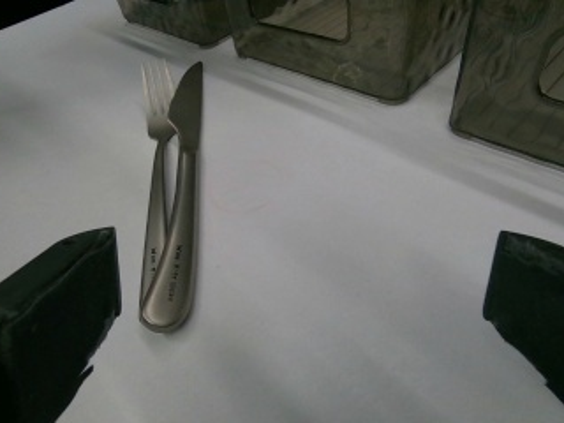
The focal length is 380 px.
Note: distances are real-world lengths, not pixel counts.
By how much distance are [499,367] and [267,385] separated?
0.250 ft

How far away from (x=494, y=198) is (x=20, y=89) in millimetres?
372

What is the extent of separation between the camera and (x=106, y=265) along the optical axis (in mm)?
72

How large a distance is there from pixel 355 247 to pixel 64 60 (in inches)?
13.32

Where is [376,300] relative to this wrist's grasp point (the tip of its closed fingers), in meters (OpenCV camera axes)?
(0.033, 0.025, 0.035)

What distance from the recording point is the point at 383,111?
8.81 inches

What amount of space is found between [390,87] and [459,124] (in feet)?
0.149

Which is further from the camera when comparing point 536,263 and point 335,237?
point 335,237

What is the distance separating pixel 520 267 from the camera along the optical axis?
78mm

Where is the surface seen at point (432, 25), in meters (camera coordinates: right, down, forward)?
(0.082, -0.101, 0.213)

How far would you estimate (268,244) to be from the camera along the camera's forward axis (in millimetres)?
172

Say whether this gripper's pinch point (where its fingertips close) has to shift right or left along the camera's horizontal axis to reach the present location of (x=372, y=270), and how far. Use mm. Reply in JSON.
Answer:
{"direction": "right", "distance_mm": 34}

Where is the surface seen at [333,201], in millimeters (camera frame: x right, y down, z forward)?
(25, -5, 184)

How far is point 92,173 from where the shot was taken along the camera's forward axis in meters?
0.227

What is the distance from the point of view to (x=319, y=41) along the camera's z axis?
0.770ft

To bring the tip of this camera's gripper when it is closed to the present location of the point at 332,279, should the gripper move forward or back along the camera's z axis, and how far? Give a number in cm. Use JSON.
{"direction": "forward", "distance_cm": 4.3}

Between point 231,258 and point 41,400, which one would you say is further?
point 231,258

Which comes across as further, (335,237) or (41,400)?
(335,237)

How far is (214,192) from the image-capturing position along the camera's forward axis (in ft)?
0.654

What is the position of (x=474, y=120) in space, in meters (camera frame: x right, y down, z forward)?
(0.095, -0.045, 0.194)

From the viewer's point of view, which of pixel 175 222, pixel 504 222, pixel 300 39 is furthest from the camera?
pixel 300 39

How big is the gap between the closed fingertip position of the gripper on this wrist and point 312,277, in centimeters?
5.0

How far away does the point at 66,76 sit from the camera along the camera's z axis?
0.326 meters

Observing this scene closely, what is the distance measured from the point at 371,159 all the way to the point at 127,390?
0.496 ft

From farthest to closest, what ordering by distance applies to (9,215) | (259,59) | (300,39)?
(259,59)
(300,39)
(9,215)

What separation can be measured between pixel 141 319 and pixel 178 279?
0.072 ft

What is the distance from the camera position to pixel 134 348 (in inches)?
5.81
